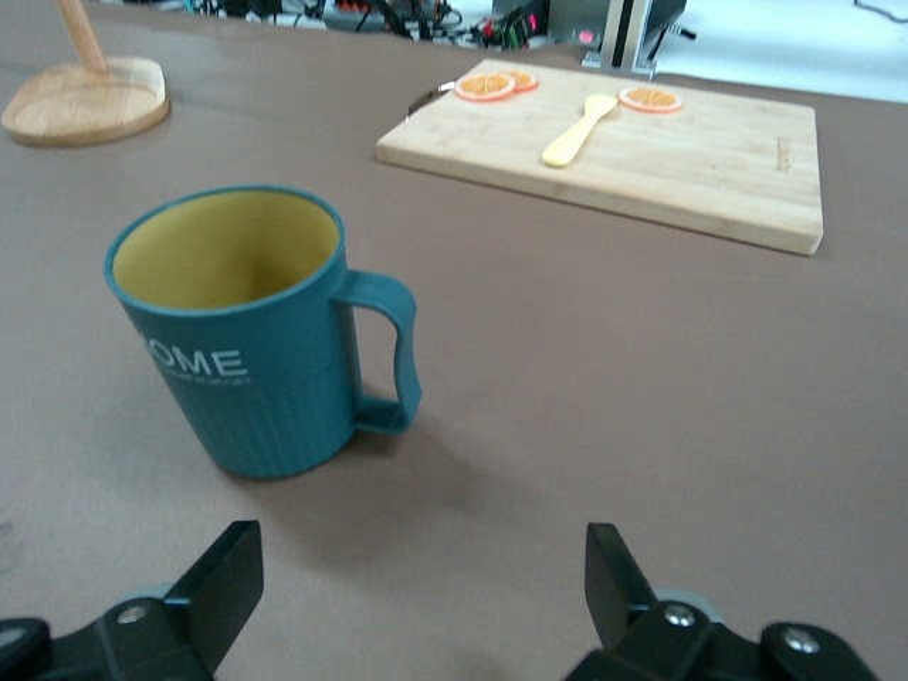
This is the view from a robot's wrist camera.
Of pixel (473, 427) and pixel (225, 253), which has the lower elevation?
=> Pixel (473, 427)
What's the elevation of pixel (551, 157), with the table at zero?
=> 2.4 centimeters
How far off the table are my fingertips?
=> 4.8 centimeters
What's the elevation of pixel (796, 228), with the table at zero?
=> 1.7 centimeters
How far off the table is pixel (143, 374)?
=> 0.0 centimeters
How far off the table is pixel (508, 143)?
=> 1.8 centimeters
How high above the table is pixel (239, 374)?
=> 6.7 centimeters
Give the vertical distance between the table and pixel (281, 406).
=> 4.6 centimeters
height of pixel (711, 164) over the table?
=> 1.9 centimeters
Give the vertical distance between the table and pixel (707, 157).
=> 1.8 centimeters
